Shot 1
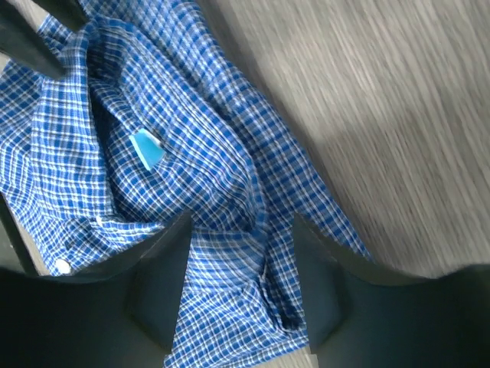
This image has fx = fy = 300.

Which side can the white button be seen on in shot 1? left
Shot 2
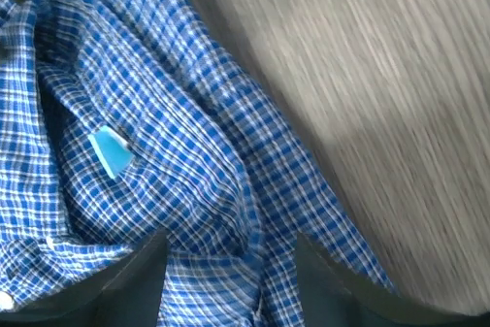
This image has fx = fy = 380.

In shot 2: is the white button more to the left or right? left
